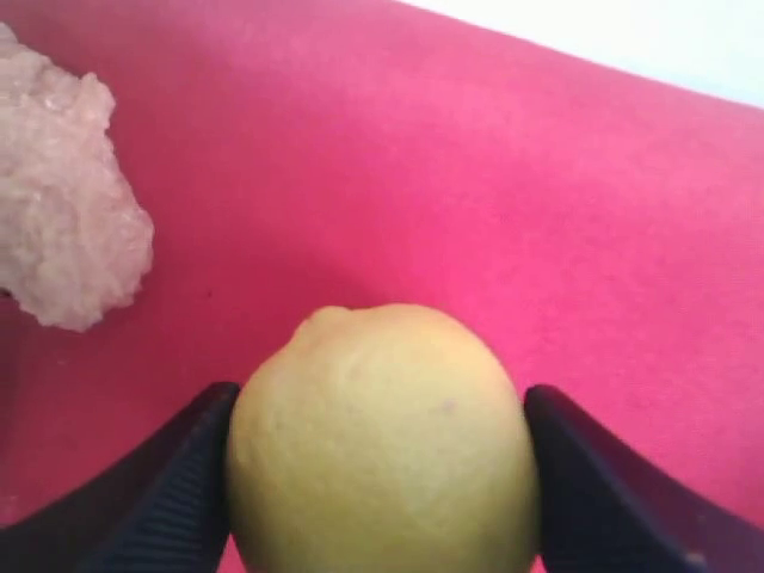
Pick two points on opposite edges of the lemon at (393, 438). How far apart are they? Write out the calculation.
Physical size ≈ 5.0 cm
Opposite edges: (229, 438), (529, 438)
Apparent size = 529 - 229 = 300 px
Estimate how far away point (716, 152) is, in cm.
11.6
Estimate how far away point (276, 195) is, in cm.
13.2
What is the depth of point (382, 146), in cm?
12.7
